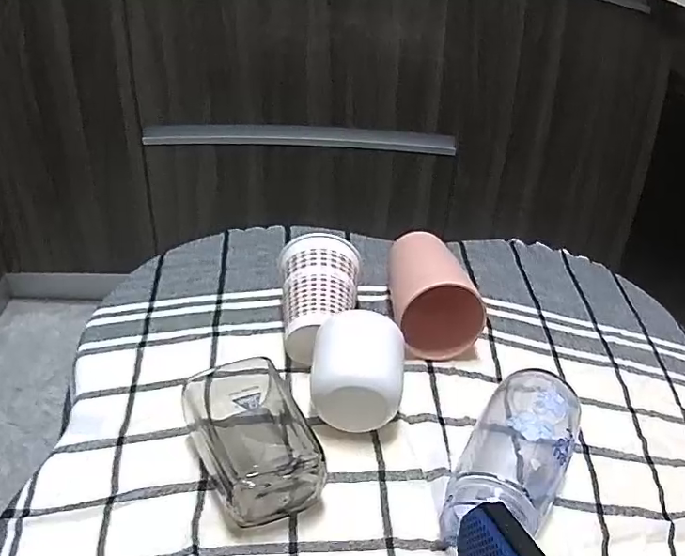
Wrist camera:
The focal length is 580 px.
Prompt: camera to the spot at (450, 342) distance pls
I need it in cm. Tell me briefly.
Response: In this image, the depth of the spot at (450, 342) is roughly 48.9 cm.

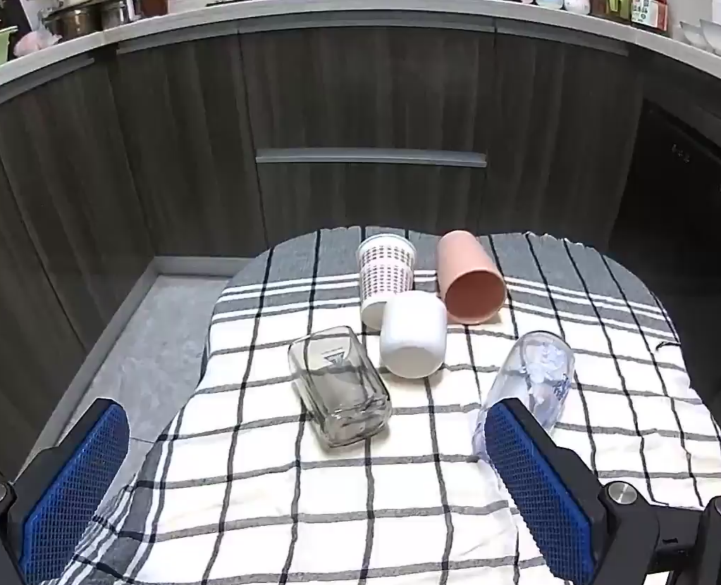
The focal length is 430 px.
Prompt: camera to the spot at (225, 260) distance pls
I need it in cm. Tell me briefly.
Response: In this image, the depth of the spot at (225, 260) is roughly 130.7 cm.

